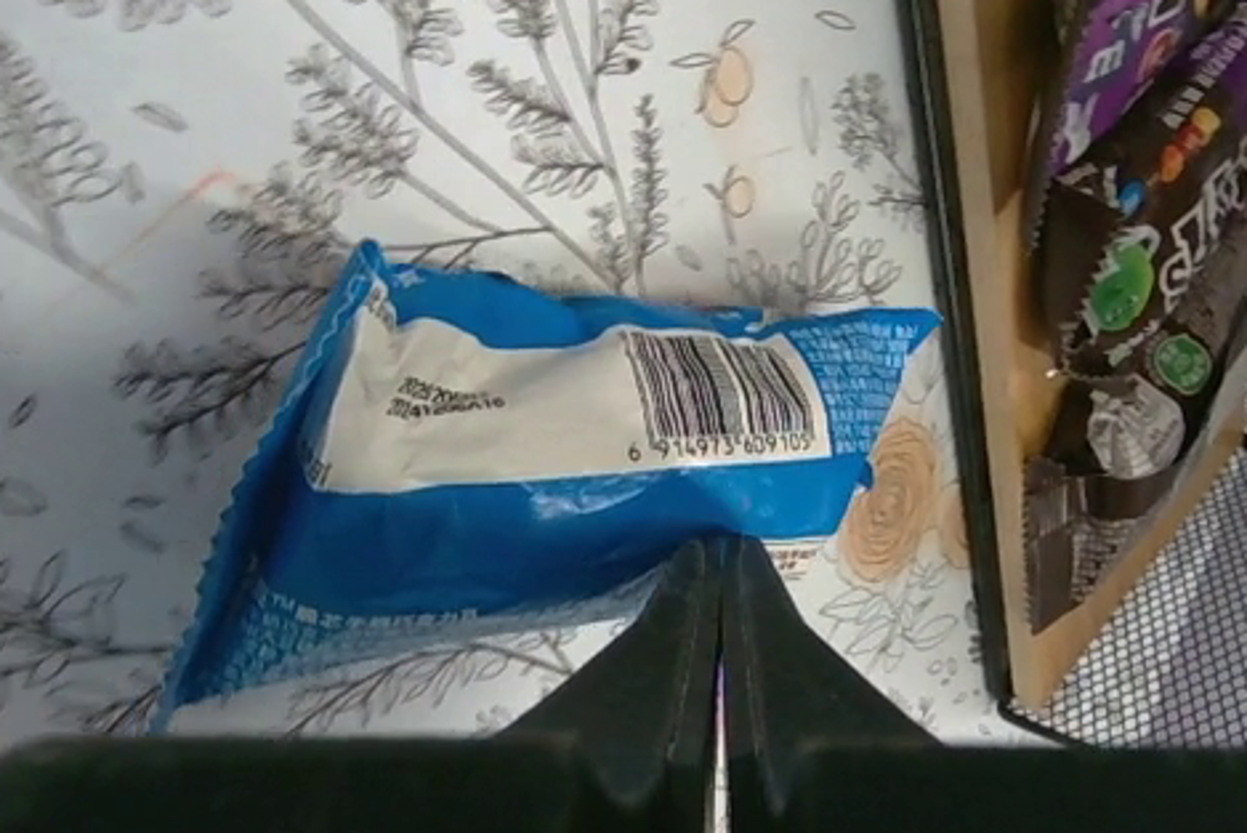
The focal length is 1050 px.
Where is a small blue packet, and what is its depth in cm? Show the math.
Position in the image: (485, 453)
Edge pixels: (487, 276), (572, 619)
Span in the image = sqrt((572 - 487)**2 + (619 - 276)**2) = 353 px
True span ~ 4.7 cm
Distance from the camera = focal length * true span / span in the image = 1050 * 4.7 / 353 = 14.0 cm
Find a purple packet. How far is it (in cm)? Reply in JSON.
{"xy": [1136, 214], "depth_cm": 22.9}
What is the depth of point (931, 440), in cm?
25.1
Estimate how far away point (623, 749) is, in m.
0.076
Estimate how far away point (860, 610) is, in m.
0.244
